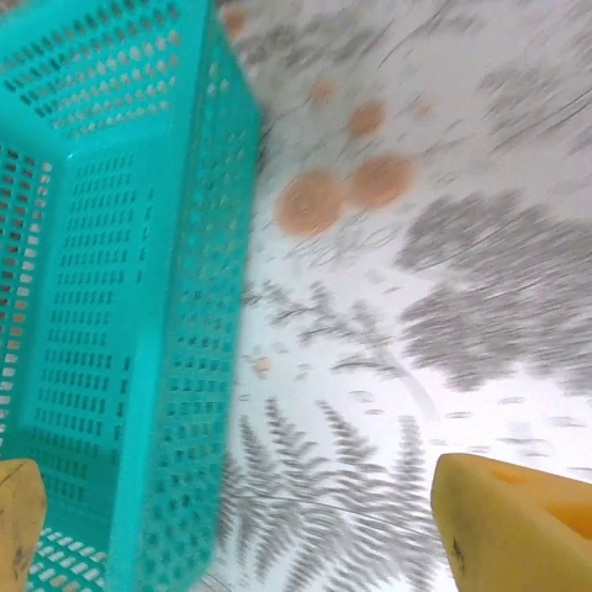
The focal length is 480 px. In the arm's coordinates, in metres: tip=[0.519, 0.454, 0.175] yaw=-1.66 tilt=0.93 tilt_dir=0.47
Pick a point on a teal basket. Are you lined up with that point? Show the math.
Teal basket: at (57, 321)
Where the gripper would land if lowered straight down: (434, 459)
Gap right in the image ≈ -0.265 m
Gap up in the image ≈ 0.104 m
Image right, in the arm's axes = (cos(yaw), sin(yaw)) = (cos(-1.66), sin(-1.66)) = (-0.089, -0.996)
Image up, in the arm's axes = (-sin(yaw), cos(yaw)) = (0.996, -0.089)
Move = gap right × image right + gap up × image up = -0.265 × (-0.089, -0.996) + 0.104 × (0.996, -0.089) = (0.127, 0.255) m
Target = tip + move = (0.519, 0.454) + (0.127, 0.255) = (0.646, 0.709) m
Distance to move = √(0.127² + 0.255²) = 0.285 m
Lined up (within 0.02 m)? 0.285 ≥ 0.02, so no
